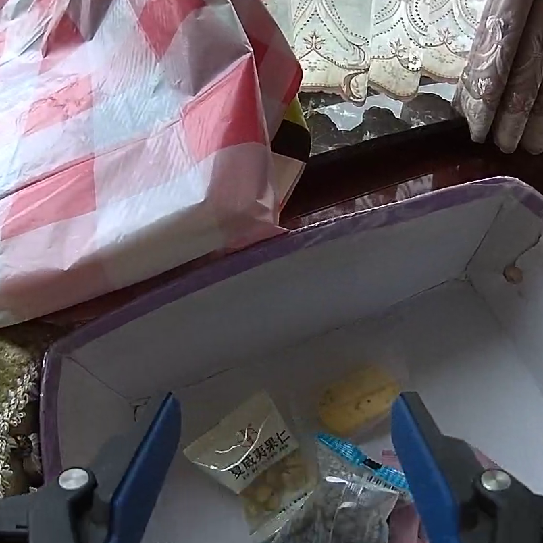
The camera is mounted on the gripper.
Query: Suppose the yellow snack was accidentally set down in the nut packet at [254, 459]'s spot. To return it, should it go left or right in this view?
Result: Right
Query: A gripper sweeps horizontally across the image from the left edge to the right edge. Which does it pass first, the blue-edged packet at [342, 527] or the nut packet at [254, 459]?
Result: The nut packet
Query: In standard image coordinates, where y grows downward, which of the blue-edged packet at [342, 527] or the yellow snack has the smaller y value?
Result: The yellow snack
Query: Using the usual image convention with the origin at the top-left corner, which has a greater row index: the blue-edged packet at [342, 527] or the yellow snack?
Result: The blue-edged packet
